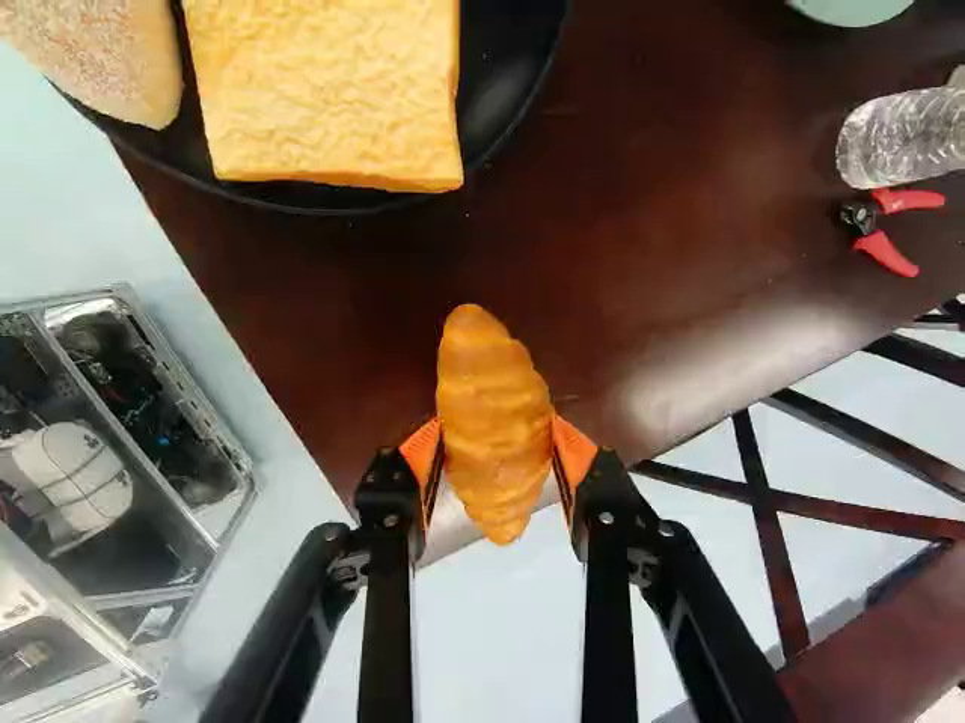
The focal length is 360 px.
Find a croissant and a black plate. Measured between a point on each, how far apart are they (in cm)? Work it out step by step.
Croissant: at (493, 414), depth ≈ 17.1 cm
Black plate: at (520, 74), depth ≈ 18.4 cm
Offset across the image ≈ 17.3 cm
Depth offset = 18.4 - 17.1 = 1.3 cm
Distance = √(offset across the image² + depth offset²) = √(17.3² + 1.3²) = 17.3 cm
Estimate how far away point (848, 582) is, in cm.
184.0
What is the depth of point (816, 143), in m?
0.253
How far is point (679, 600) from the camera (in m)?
0.103
